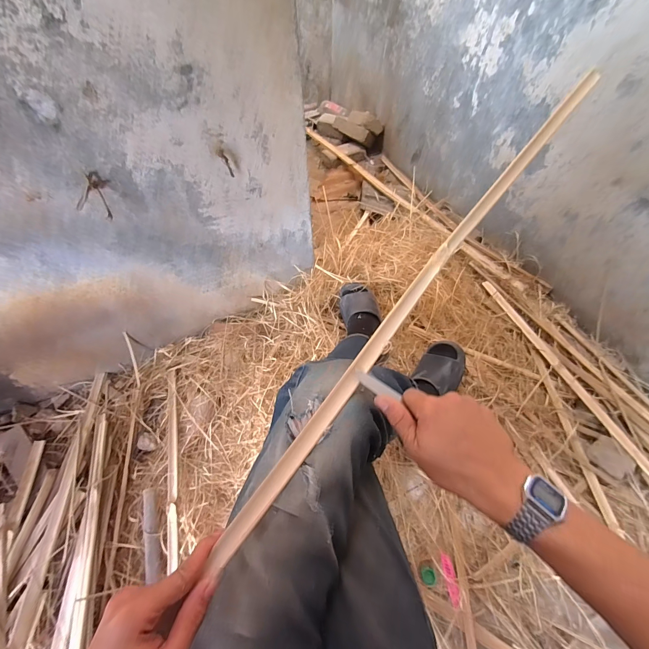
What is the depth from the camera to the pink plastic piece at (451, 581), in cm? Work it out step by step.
Edge pixels: (443, 553), (458, 608)
True span across the view ≈ 12.1 cm
Apparent span = √((458 − 443)² + (608 − 553)²) = 57 px
Focal length ≈ 320 px
Distance = focal length × true span ÷ apparent span = 320 × 12.1 ÷ 57 = 67.9 cm
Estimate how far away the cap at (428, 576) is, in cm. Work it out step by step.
Edge pixels: (428, 566), (428, 586)
True span across the view ≈ 4.4 cm
Apparent span = 586 − 566 = 20 px
Distance = focal length × true span ÷ apparent span = 320 × 4.4 ÷ 20 = 70.4 cm
